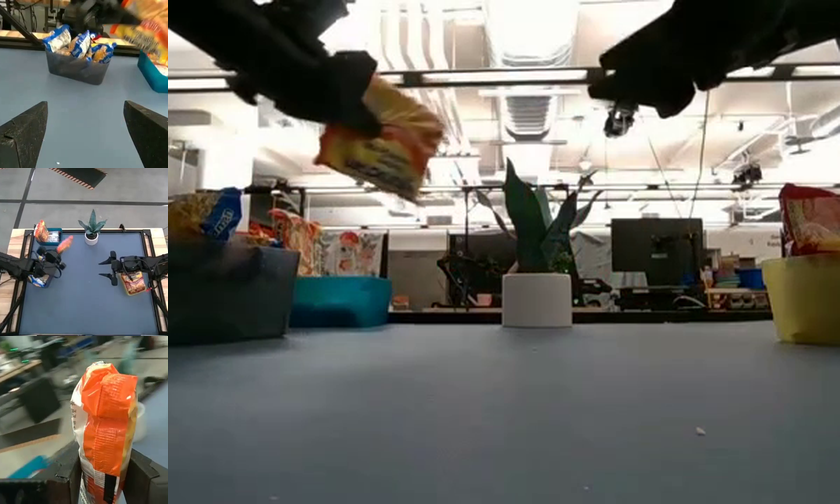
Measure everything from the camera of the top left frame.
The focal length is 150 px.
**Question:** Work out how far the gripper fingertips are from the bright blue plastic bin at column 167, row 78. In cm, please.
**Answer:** 39.9 cm

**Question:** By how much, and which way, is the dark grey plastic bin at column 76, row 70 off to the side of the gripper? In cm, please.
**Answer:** 0.6 cm to the left

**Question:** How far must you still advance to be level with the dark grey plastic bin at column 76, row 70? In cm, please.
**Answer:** 34.2 cm

